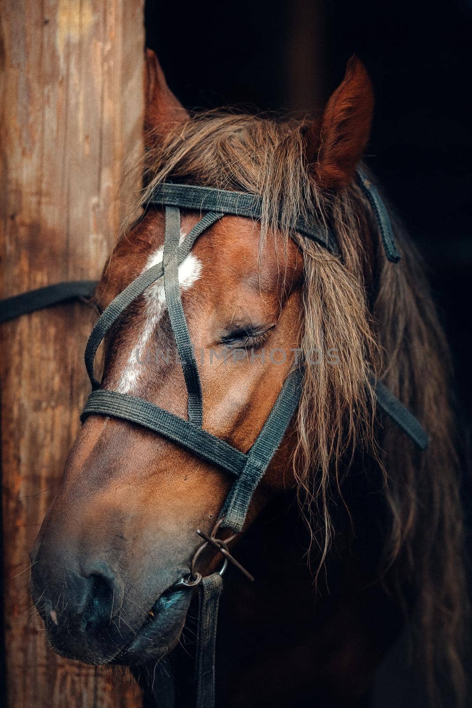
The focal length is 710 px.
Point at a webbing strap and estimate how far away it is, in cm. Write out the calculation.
Pixel: (180, 317)
Endpoints: (166, 207), (195, 423)
Size in pixels = sqrt((195 - 166)^2 + (423 - 207)^2) = 218 px
Actual size ≈ 21.5 cm
Distance from the camera = focal length * actual size / size in pixels = 710 * 21.5 / 218 = 70.0 cm
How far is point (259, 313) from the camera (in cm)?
72.5
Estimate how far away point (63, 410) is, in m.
0.95
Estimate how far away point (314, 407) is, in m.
0.75
